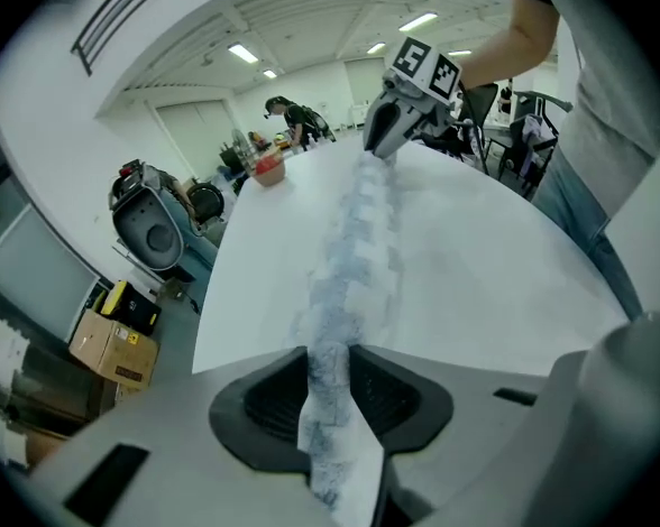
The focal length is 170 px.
- Estimate the depth separation of the spot at 188,146 relative to the spot at 184,354. Use metres. Reply in plain English.
- The spot at 188,146 is 1.41 metres farther back.
- Distance of the spot at 411,178 from the lens, in metres? Reply in plain English.
- Roughly 0.29 metres from the viewpoint.
- Quick one: depth of the spot at 245,122, in metres? Reply in plain English.
- 4.54 metres, roughly.
- In terms of distance to the camera, which is greater: the spot at 303,276 or the spot at 223,187? Reply in plain English.
- The farther one is the spot at 223,187.
- The spot at 188,185 is less than 1.4 metres from camera, true? (Y/N)
- N.
- What is the Euclidean distance between the spot at 188,146 and the spot at 184,354, in metres? Reply in plain English.
- I'd say 3.92 metres.
- What is the direct line distance between the spot at 188,185 and the spot at 303,276, in metres? Reply in plain English.
- Best guess: 3.61 metres.
